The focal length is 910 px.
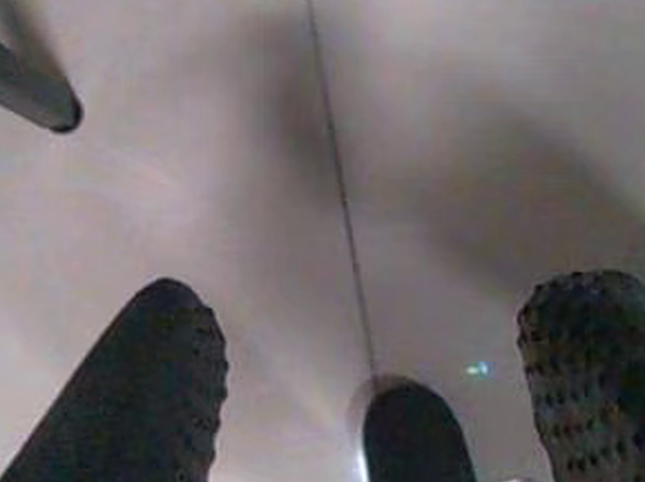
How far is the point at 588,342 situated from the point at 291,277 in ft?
1.699

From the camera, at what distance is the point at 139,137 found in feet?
1.996

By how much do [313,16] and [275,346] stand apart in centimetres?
22.0

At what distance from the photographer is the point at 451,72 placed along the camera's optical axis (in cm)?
60.0

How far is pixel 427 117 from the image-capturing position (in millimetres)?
600

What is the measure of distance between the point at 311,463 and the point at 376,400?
5.9 centimetres

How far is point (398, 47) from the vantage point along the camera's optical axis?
1.976 feet

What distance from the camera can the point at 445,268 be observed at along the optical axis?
59.8 centimetres

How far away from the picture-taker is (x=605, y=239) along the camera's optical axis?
23.30 inches

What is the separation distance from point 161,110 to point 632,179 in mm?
312

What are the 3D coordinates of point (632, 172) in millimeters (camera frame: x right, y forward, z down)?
(201, 594, -44)

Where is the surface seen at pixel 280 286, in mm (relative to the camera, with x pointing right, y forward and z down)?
(-28, 601, 31)

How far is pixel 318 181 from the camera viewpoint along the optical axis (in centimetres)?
60.2

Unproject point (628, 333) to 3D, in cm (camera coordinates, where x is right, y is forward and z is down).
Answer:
(2.8, 8.3, 0.8)

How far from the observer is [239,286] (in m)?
0.603

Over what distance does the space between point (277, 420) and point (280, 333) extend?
0.057 meters

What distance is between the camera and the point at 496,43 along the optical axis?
59.9 cm
